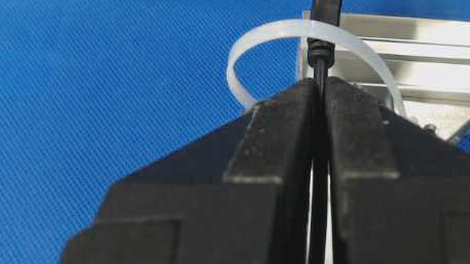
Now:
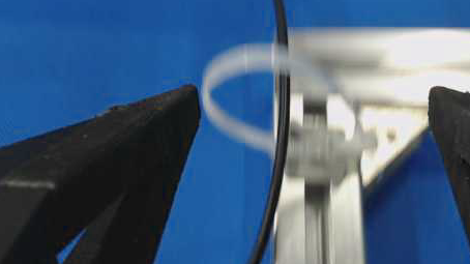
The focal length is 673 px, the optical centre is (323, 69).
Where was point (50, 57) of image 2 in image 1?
[52, 24]
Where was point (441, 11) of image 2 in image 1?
out of view
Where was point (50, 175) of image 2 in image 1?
on the gripper
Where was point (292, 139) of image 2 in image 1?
hidden
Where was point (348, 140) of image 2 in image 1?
hidden
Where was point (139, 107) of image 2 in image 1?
on the gripper
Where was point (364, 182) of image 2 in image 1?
hidden
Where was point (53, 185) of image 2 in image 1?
on the gripper
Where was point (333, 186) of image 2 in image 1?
hidden
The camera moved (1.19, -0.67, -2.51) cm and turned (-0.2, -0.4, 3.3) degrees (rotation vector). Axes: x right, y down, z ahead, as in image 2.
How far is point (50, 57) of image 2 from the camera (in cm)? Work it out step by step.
Match in image 1: (52, 24)
Lens distortion: small
With the camera's turn undone = (52, 24) rotated by (0.2, 0.4, -3.3) degrees = (55, 37)
Shift in y = 37 - 57 = -20 px
Pixels from centre = 37 - 69 = -32 px
Depth = (focal length · move down - pixels from centre · move ahead) / shift = (673 · (-0.67) - (-32) · (-2.51)) / (-20) = (-450.91 - 80.32) / (-20) = -531.23 / (-20) = 26.6 cm
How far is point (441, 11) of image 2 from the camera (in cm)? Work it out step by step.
Match in image 1: out of view, so can't triangulate
Depth ≈ 29.8 cm
